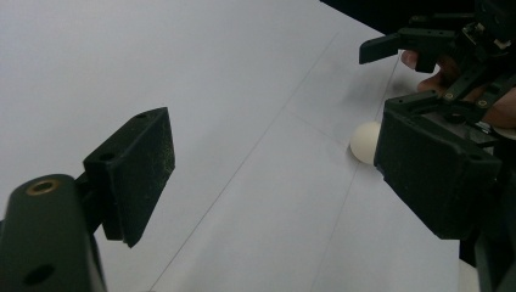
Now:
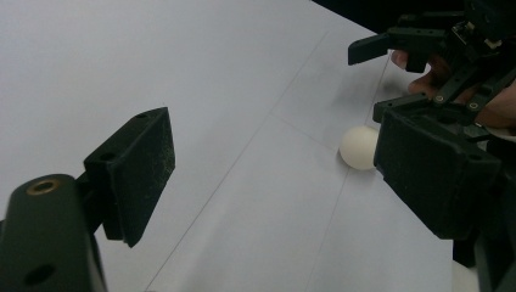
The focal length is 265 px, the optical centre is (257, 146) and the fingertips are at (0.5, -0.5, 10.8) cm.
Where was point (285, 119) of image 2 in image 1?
[297, 115]
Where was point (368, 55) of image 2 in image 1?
[378, 55]
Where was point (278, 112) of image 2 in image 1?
[289, 109]
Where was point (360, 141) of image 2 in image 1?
[370, 136]
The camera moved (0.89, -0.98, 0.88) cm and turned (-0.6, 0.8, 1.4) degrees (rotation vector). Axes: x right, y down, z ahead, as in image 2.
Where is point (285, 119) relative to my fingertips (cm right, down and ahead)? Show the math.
Match in image 1: (297, 115)
Lens distortion: small
Without the rotation = (297, 115) rotated by (0.6, -0.8, -1.4) degrees = (292, 111)
Shift in y = 111 - 119 = -8 px, too small to triangulate
Estimated depth: about 26.5 cm
Right of the camera = (x - centre x) * depth / focal length = (285 - 257) * 26.5 / 265 = 2.8 cm
Down from the camera = (y - centre y) * depth / focal length = (119 - 146) * 26.5 / 265 = -2.7 cm
From the fingertips = (right, down, depth) - fingertips = (2.8, -2.7, 26.5) - (0.5, -0.5, 10.8) = (2.3, -2.2, 15.7) cm
If I closed now, would that point be between the fingertips? no
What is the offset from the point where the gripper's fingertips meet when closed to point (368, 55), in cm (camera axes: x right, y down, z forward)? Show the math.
Match in image 1: (378, 55)
Lens distortion: small
Without the rotation = (378, 55) rotated by (0.6, -0.8, -1.4) degrees = (372, 50)
Shift in y = 50 - 55 = -5 px, too small to triangulate
Estimated depth: about 27.6 cm
Right of the camera = (x - centre x) * depth / focal length = (368 - 257) * 27.6 / 265 = 11.6 cm
Down from the camera = (y - centre y) * depth / focal length = (55 - 146) * 27.6 / 265 = -9.5 cm
From the fingertips = (right, down, depth) - fingertips = (11.6, -9.5, 27.6) - (0.5, -0.5, 10.8) = (11.1, -9.0, 16.8) cm
If I closed now, would that point be between the fingertips? no
